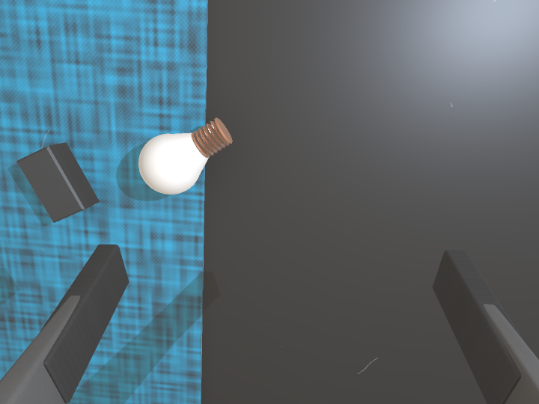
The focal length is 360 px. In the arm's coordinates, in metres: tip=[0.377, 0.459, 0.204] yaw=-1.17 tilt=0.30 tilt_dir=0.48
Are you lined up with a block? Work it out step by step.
Block: at (58, 181)
Spot straight below the gripper: (285, 182)
Error right in the image ≈ -0.134 m
Error up in the image ≈ 0.004 m
Image right, in the arm's axes = (cos(yaw), sin(yaw)) = (cos(-1.17), sin(-1.17)) = (0.390, -0.921)
Image up, in the arm's axes = (-sin(yaw), cos(yaw)) = (0.921, 0.390)
Move = error right × image right + error up × image up = -0.134 × (0.390, -0.921) + 0.004 × (0.921, 0.390) = (-0.049, 0.125) m
Target = tip + move = (0.377, 0.459) + (-0.049, 0.125) = (0.328, 0.584) m
Distance to move = √((-0.049)² + 0.125²) = 0.134 m
Lined up (within 0.02 m)? 0.134 ≥ 0.02, so no
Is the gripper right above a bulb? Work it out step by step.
Bulb: at (180, 157)
Spot straight below the gripper: (285, 182)
Error right in the image ≈ -0.056 m
Error up in the image ≈ 0.021 m
Image right, in the arm's axes = (cos(yaw), sin(yaw)) = (cos(-1.17), sin(-1.17)) = (0.390, -0.921)
Image up, in the arm's axes = (-sin(yaw), cos(yaw)) = (0.921, 0.390)
Move = error right × image right + error up × image up = -0.056 × (0.390, -0.921) + 0.021 × (0.921, 0.390) = (-0.002, 0.060) m
Target = tip + move = (0.377, 0.459) + (-0.002, 0.060) = (0.375, 0.519) m
Distance to move = √((-0.002)² + 0.060²) = 0.060 m
Lined up (within 0.02 m)? 0.060 ≥ 0.02, so no
